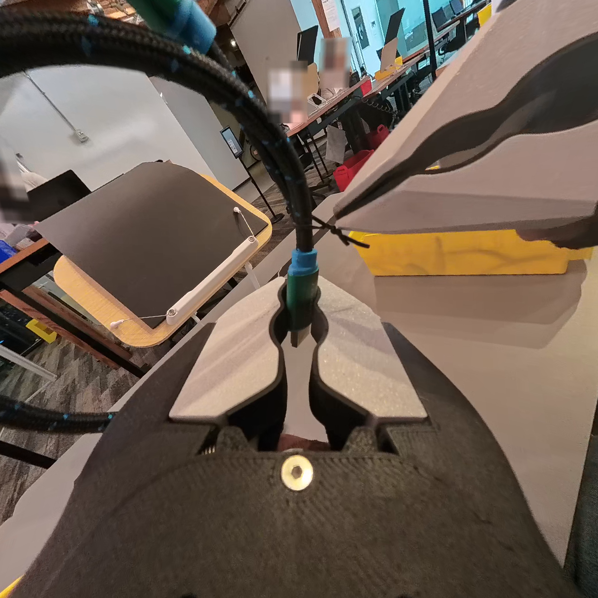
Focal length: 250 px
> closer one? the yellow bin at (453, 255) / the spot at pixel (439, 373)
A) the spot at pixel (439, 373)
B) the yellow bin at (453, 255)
A
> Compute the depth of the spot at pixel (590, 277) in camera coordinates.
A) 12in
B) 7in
A
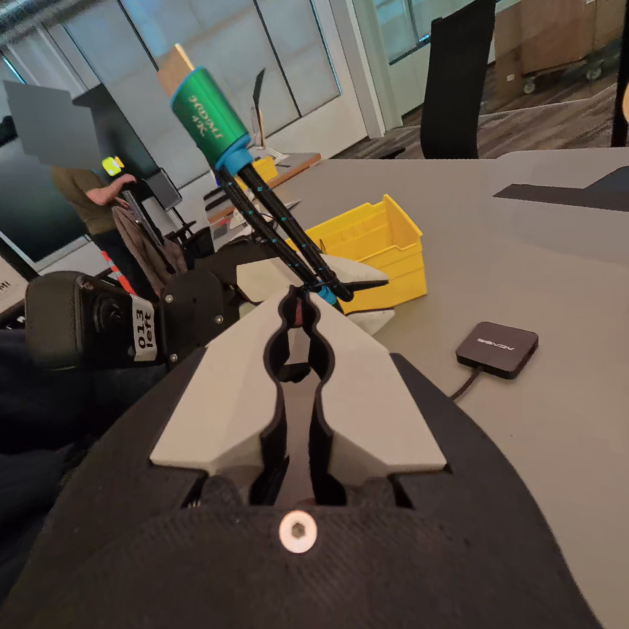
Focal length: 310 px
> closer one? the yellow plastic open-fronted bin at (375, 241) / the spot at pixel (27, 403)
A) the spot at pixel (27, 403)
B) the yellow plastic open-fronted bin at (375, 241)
A
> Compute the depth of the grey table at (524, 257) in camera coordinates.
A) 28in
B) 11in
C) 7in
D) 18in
D
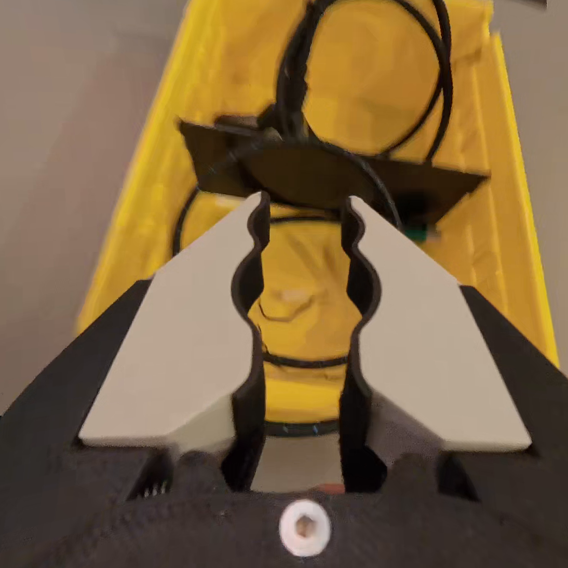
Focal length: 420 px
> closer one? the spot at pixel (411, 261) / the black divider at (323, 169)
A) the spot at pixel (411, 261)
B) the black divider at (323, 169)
A
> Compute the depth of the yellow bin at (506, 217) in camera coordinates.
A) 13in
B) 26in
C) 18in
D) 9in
D
